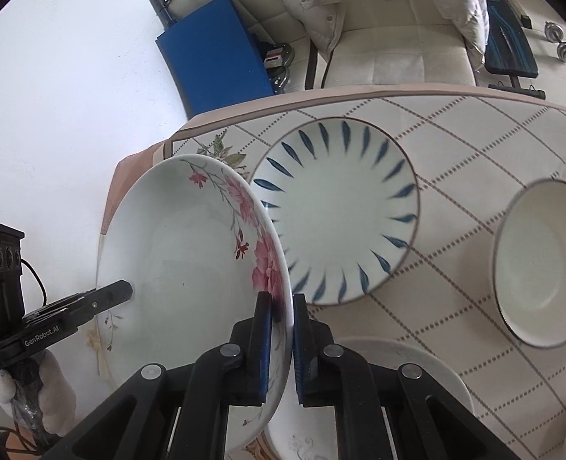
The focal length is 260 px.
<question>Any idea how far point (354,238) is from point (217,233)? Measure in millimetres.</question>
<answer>I'd say 131mm.</answer>
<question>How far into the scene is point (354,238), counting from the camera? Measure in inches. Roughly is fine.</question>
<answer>It's roughly 9in from the lens.</answer>
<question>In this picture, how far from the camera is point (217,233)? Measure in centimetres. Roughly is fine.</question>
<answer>I'd say 15cm.</answer>
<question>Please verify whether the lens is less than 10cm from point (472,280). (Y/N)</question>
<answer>N</answer>
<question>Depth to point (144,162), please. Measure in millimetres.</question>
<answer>Point (144,162) sits about 492mm away.</answer>
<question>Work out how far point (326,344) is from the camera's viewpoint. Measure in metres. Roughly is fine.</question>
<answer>About 0.08m.</answer>
